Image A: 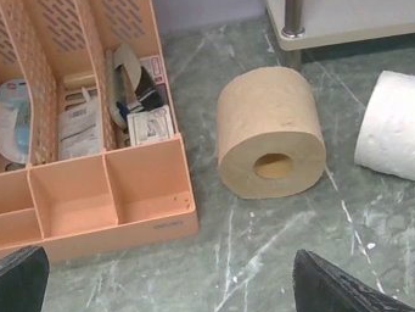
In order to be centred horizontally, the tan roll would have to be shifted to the left.
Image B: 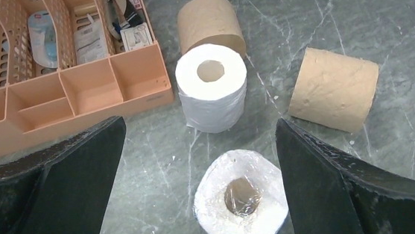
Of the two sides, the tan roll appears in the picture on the right.
